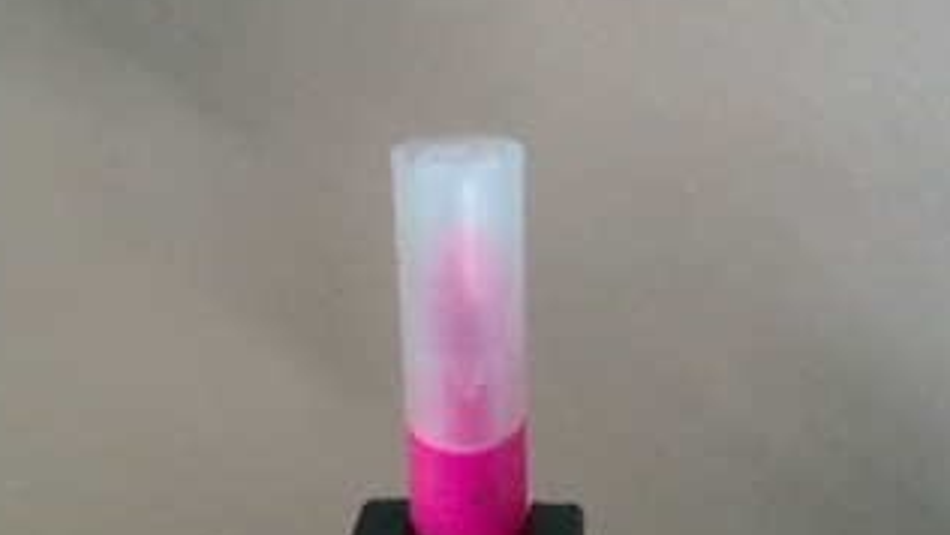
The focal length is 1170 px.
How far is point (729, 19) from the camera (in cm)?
28.8
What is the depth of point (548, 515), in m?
0.155
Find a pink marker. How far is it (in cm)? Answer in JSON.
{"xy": [458, 184], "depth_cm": 13.2}
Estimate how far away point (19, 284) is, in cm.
33.1
